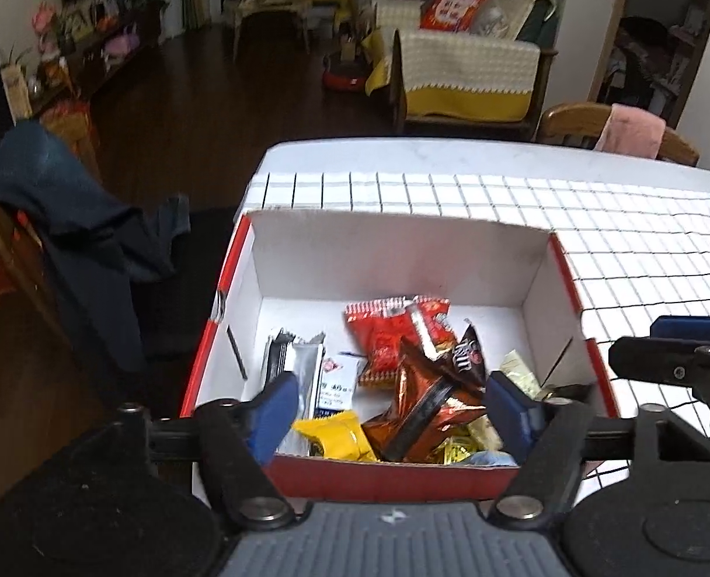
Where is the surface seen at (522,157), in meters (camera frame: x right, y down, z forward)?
(0.274, -0.216, 0.666)

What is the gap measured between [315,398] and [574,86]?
7.838ft

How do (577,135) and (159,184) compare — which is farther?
(159,184)

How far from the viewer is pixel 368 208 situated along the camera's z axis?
553mm

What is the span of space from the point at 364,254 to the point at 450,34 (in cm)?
185.0

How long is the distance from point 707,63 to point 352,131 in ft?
5.491

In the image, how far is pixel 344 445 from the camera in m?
0.294

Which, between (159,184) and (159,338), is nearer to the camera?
(159,338)

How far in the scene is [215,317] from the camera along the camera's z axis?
30.8 cm

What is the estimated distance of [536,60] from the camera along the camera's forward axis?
179.2cm

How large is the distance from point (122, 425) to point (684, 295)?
0.614m

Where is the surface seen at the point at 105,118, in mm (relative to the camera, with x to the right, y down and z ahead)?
(-1624, -1059, 2330)

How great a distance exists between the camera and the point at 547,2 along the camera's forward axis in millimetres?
1674

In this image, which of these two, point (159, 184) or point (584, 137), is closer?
point (584, 137)

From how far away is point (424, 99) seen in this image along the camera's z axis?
1963 millimetres

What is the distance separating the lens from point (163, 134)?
2150mm

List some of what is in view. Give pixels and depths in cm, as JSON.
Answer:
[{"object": "silver bar", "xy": [298, 360], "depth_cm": 33.5}, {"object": "yellow packet", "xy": [336, 435], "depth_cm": 29.6}, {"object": "copper-brown foil pack", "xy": [427, 400], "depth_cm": 29.3}, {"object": "pink cloth", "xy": [625, 131], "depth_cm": 82.0}]

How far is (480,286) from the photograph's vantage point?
16.48 inches
